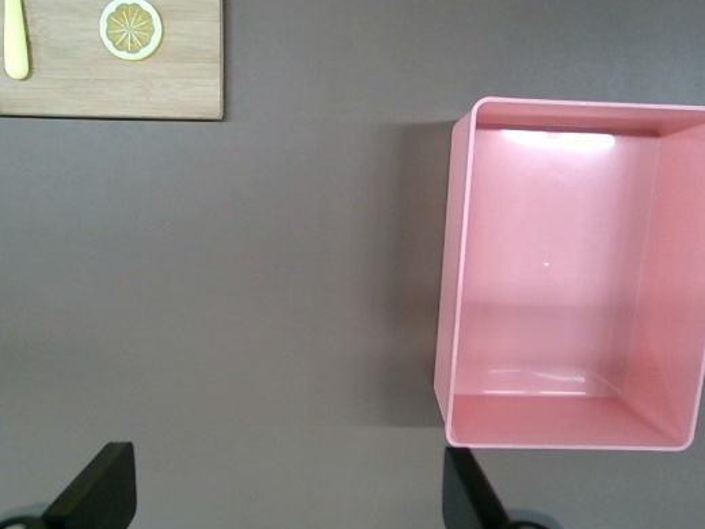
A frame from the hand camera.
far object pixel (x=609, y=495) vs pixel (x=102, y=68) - pixel (x=609, y=495)
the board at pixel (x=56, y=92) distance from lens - 19.6 inches
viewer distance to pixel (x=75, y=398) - 22.4 inches
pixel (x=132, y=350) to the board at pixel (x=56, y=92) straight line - 10.8 inches
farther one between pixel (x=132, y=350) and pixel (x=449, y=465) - pixel (x=132, y=350)
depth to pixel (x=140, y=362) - 22.3 inches
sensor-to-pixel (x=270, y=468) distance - 23.6 inches
